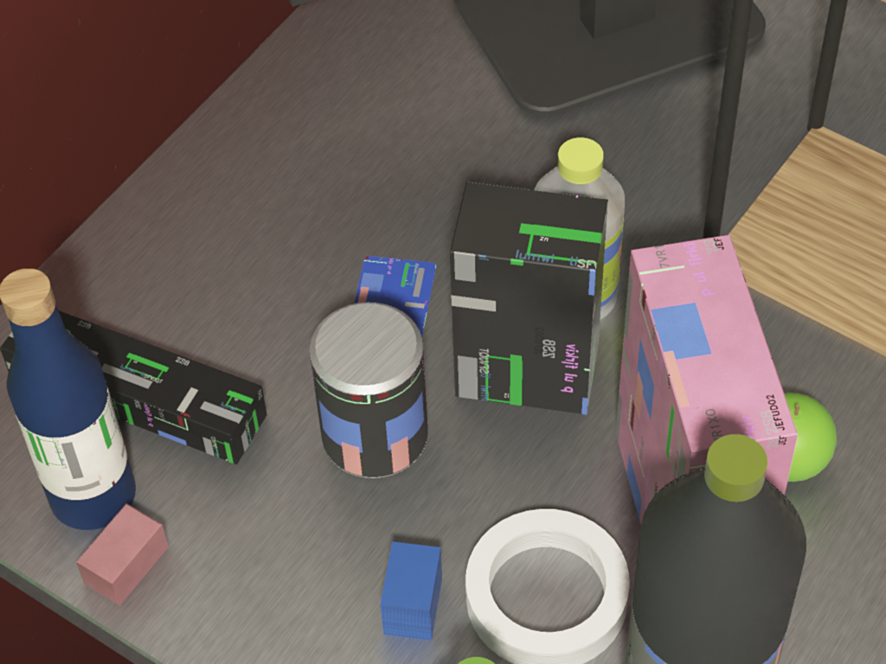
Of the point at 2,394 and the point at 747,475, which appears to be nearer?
the point at 747,475

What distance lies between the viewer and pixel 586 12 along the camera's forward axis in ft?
5.084

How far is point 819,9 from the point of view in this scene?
5.190ft

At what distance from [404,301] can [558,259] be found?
21.6cm

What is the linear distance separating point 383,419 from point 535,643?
0.577 ft

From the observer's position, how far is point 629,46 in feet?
5.083

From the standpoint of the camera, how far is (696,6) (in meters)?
1.573

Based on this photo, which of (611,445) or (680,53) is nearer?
(611,445)

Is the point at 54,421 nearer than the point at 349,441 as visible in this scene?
Yes

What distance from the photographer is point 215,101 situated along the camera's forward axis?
1539 millimetres

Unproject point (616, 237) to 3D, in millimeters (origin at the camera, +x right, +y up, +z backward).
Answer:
(120, 66, -1338)

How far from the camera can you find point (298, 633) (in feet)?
4.135

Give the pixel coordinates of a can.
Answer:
[370, 389]

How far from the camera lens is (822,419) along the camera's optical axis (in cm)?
128.6

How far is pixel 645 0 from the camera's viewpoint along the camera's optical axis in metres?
1.544

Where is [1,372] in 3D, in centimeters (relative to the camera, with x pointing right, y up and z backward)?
(-31.7, -2.9, -138.9)

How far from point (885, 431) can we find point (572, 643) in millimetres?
283

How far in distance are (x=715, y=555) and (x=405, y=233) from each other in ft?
1.740
